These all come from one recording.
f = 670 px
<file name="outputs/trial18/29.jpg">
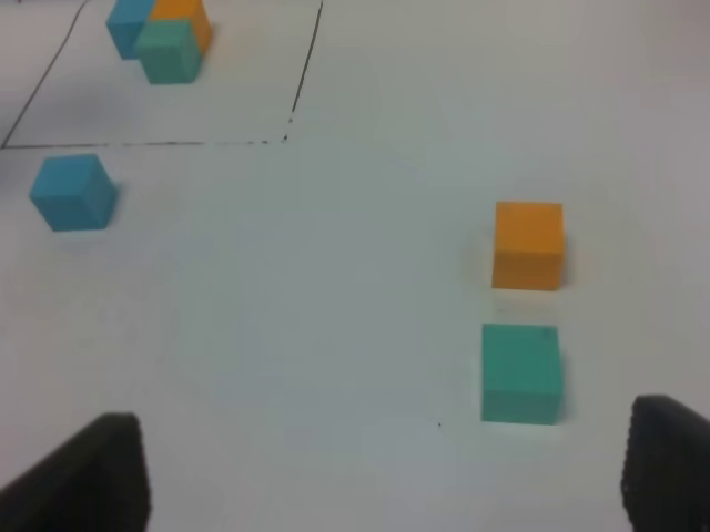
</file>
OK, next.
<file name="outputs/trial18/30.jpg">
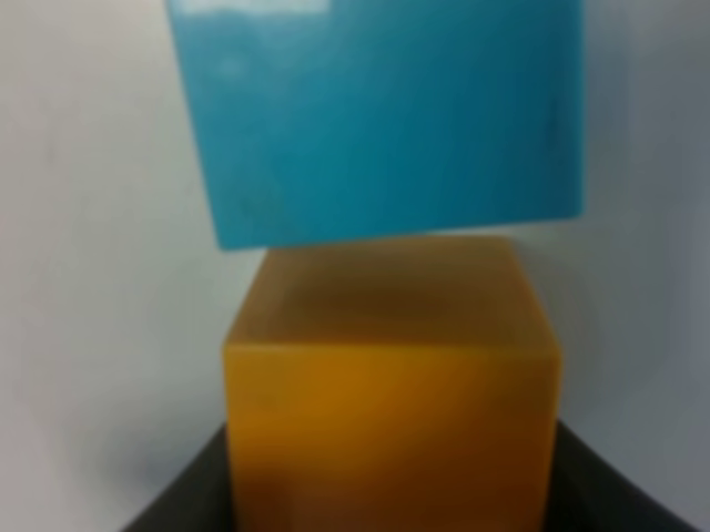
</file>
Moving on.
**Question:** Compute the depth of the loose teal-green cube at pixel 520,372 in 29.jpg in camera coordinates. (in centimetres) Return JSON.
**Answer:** {"answer_cm": 35.8}

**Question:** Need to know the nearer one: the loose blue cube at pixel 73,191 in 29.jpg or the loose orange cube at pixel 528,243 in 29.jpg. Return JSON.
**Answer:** {"answer": "loose orange cube"}

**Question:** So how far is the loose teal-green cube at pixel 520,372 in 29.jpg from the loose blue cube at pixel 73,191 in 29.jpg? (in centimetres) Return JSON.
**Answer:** {"answer_cm": 32.7}

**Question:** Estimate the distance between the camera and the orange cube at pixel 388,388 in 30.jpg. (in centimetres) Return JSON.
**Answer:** {"answer_cm": 8.1}

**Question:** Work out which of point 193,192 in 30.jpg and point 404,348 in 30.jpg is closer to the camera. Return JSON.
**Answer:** {"answer": "point 404,348 in 30.jpg"}

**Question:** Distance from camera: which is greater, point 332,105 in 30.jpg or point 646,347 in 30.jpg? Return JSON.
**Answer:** {"answer": "point 646,347 in 30.jpg"}

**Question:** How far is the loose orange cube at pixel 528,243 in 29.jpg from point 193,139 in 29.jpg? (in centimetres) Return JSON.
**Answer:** {"answer_cm": 29.6}

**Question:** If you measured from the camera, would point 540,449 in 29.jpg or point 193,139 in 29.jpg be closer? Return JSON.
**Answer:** {"answer": "point 540,449 in 29.jpg"}

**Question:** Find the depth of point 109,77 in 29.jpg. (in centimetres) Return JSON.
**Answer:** {"answer_cm": 62.5}

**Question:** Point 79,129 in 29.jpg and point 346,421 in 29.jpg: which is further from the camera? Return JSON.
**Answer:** {"answer": "point 79,129 in 29.jpg"}

